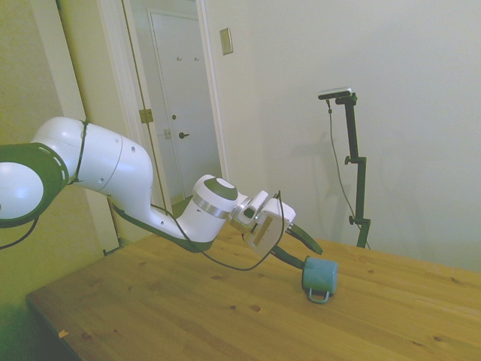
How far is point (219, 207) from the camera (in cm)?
65.4
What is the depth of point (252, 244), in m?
0.799
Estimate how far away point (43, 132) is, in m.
0.448
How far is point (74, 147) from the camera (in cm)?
45.2
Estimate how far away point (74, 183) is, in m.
0.483
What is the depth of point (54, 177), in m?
0.400
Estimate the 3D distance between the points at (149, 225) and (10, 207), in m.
0.263
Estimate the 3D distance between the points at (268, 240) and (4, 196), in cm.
54.7
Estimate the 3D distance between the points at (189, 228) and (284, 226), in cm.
21.8
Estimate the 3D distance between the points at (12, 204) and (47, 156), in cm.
7.7
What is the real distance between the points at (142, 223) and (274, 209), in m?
0.288
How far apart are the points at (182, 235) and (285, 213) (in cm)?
23.5
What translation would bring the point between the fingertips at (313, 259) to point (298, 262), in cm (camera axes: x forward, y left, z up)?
3.1, 3.1, -1.6
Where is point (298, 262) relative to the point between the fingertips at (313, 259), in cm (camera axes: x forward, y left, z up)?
3.2, 3.1, -1.4
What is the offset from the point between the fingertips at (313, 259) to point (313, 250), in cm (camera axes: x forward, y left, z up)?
-3.6, 1.1, 3.3
